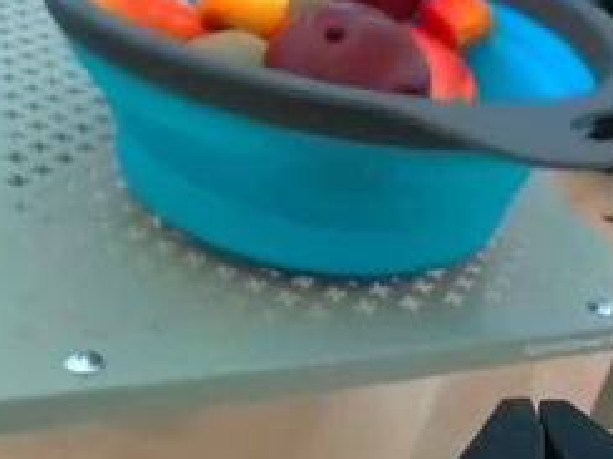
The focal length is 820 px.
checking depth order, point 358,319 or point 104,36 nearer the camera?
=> Point 104,36
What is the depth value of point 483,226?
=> 260 mm
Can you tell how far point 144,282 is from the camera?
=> 257 mm
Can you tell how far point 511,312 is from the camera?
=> 269 mm
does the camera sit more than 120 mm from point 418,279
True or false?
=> True
